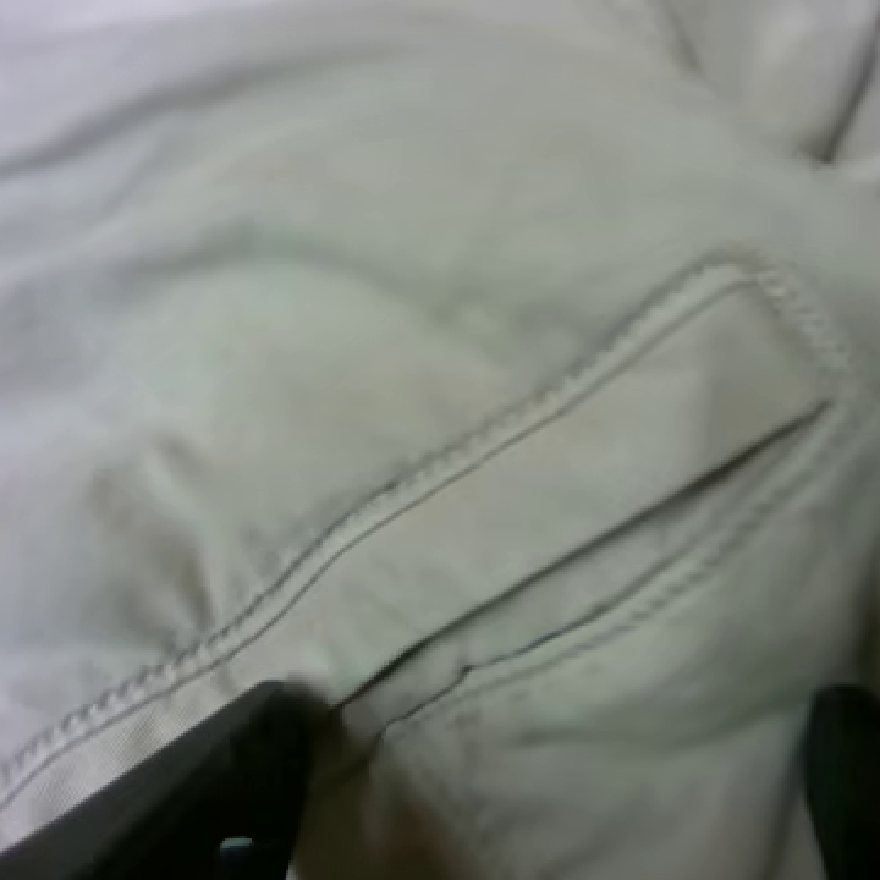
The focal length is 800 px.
Question: Operator question: how far should I jog the arm left/right and up/down to center on the cloth at (x=509, y=367)?
Answer: It needs 0.006 m to the left and 0.036 m up.

Question: How far past the fingertips, in the pointing direction, is the cloth at (x=509, y=367)?
Answer: About 0.028 m, forward only.

